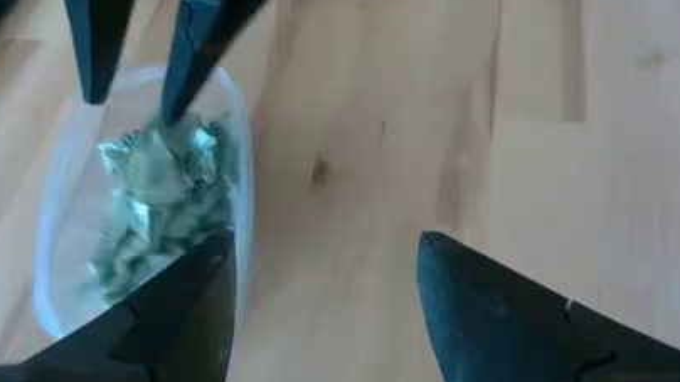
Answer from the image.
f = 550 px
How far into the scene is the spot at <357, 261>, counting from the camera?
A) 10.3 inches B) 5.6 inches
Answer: A
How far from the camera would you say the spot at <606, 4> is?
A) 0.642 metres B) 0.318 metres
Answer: B
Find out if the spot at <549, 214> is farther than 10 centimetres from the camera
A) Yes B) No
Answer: A
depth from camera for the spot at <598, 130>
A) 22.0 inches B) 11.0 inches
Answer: B
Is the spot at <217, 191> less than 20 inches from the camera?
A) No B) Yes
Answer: B
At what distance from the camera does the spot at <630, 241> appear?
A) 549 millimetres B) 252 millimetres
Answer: B
